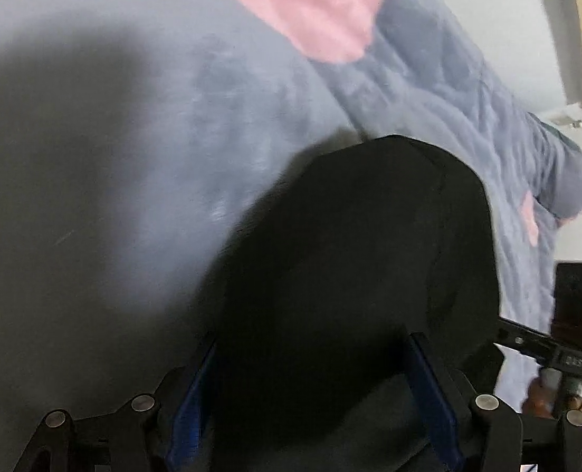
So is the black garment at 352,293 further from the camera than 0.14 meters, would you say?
no
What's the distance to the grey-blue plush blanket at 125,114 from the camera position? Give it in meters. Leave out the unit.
0.097
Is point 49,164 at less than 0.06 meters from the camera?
no
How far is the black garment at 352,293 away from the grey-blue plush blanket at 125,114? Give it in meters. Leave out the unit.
0.099
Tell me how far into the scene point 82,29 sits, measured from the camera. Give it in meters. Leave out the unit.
0.083
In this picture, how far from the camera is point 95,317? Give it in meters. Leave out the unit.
0.084
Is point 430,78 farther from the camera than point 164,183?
yes
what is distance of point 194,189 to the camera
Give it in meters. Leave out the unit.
0.114
